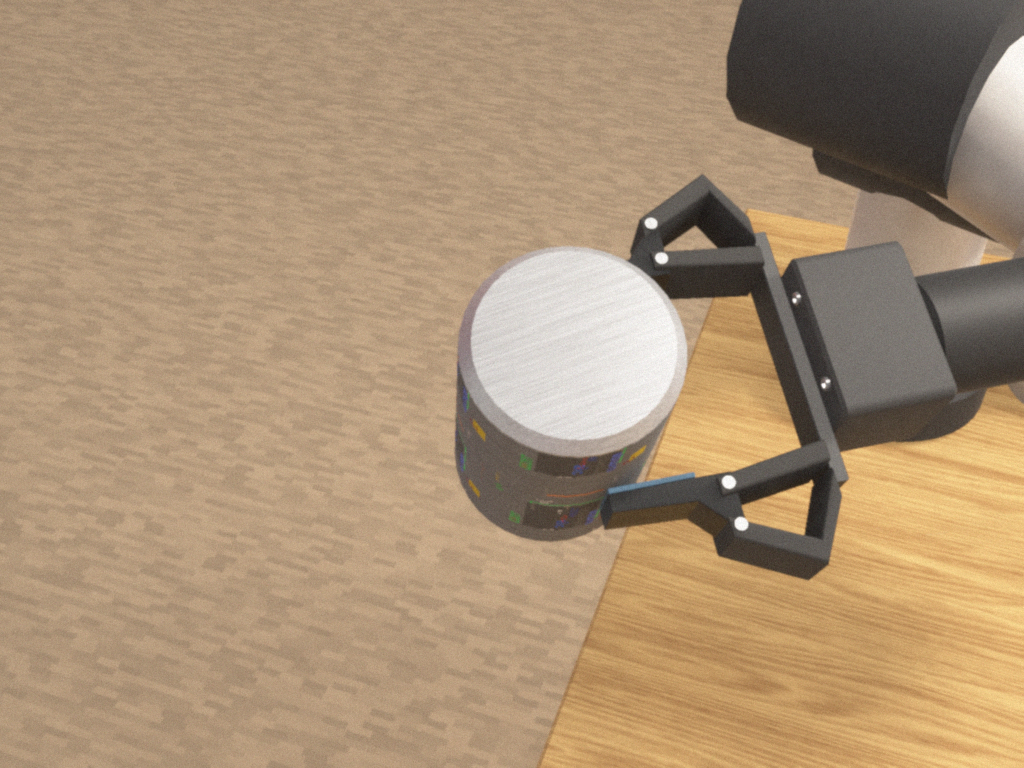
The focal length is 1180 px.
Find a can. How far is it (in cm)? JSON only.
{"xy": [562, 388], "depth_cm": 36.9}
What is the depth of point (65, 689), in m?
1.57
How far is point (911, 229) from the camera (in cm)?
62.4
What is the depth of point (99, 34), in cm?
308.5
